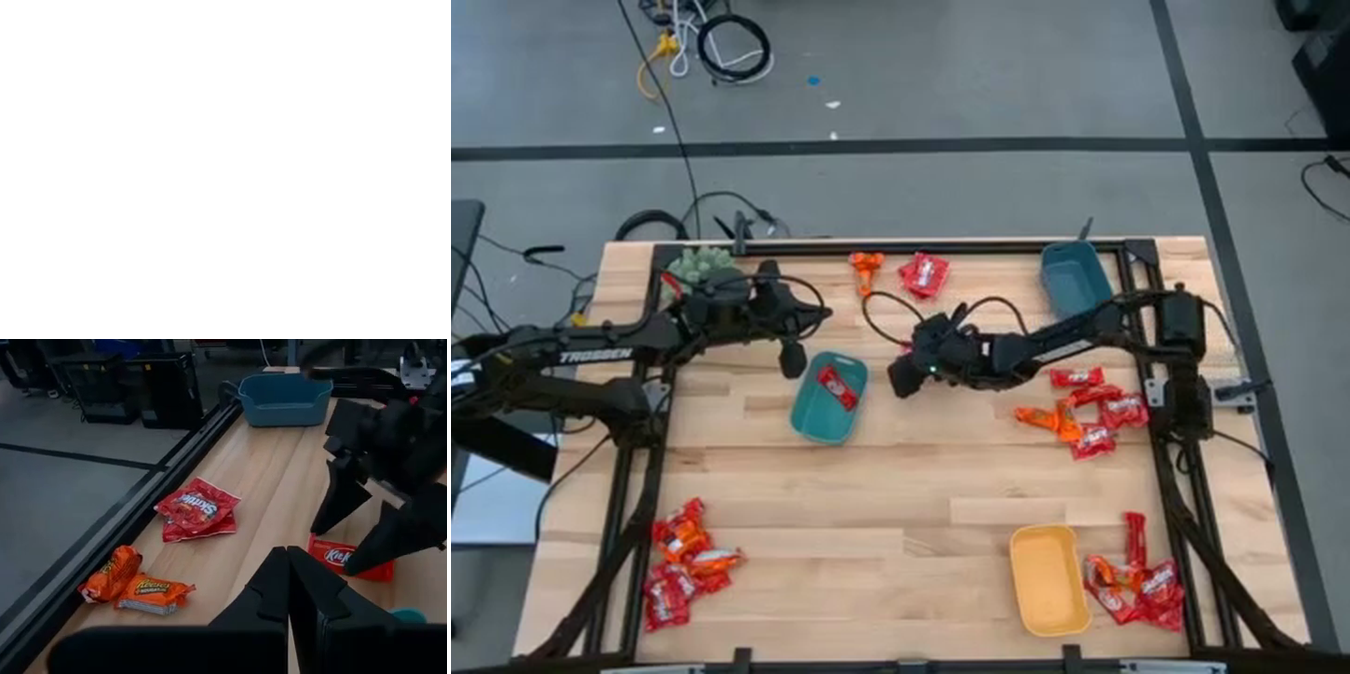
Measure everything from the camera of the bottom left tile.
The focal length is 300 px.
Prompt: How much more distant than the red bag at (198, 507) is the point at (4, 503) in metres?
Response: 1.727 meters

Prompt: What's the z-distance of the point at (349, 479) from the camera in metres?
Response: 0.295 meters

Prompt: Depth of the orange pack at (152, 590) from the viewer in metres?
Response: 0.271 meters

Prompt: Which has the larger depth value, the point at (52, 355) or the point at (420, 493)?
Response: the point at (52, 355)

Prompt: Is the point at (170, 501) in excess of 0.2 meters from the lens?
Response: yes

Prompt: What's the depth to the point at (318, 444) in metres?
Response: 0.454 meters

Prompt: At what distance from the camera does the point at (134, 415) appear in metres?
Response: 2.837 meters

